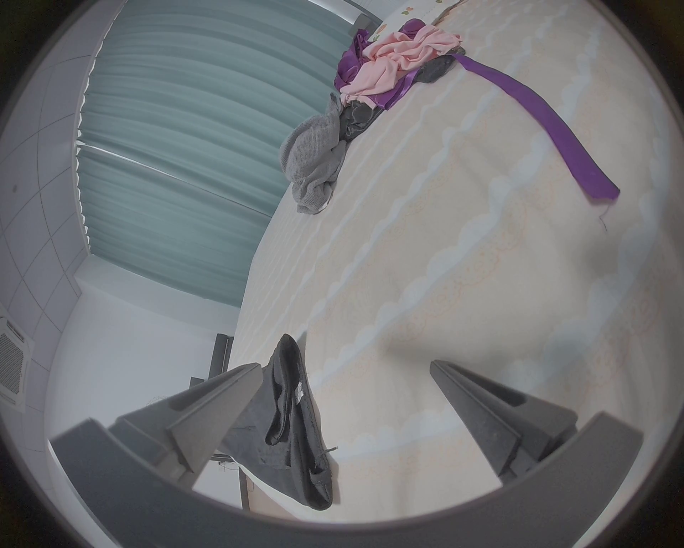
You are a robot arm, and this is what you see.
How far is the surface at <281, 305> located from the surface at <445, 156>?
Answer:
approx. 354 millimetres
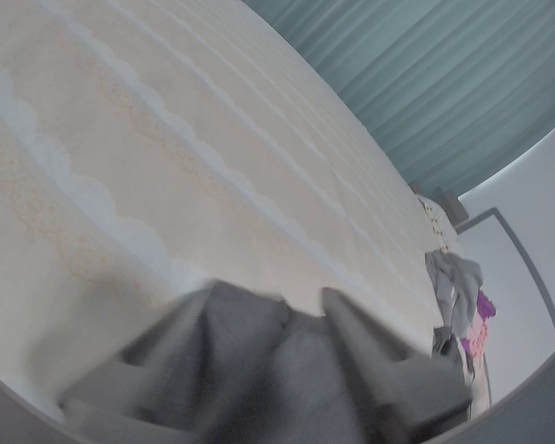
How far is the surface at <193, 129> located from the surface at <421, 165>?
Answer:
approx. 1766 millimetres
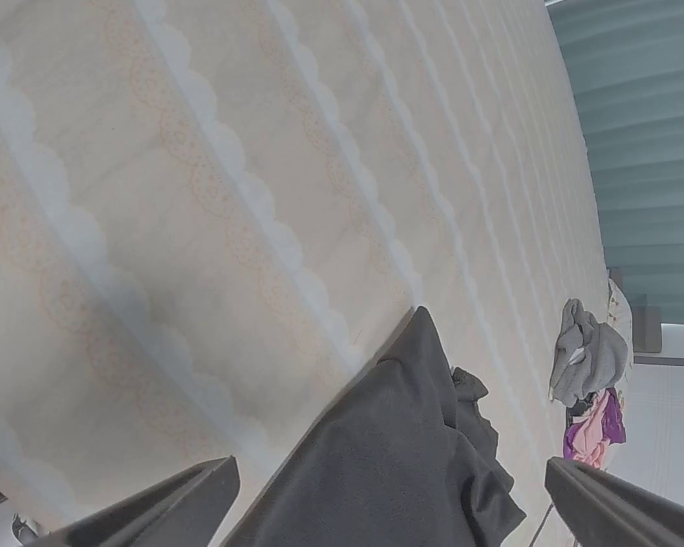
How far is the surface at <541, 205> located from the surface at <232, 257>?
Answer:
approx. 510 millimetres
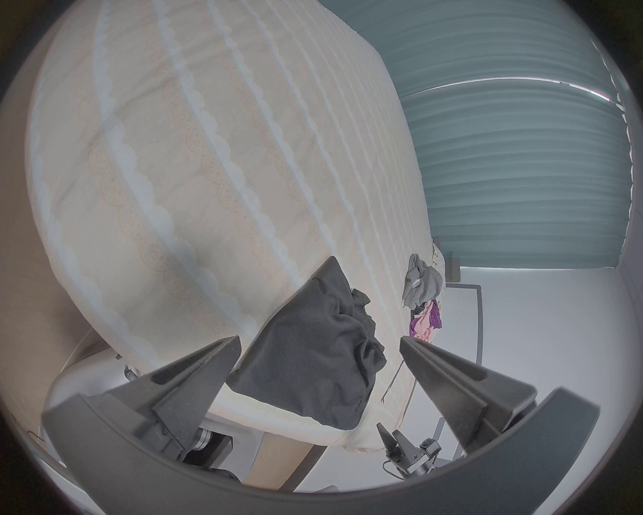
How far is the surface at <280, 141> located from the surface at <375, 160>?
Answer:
approx. 295 millimetres
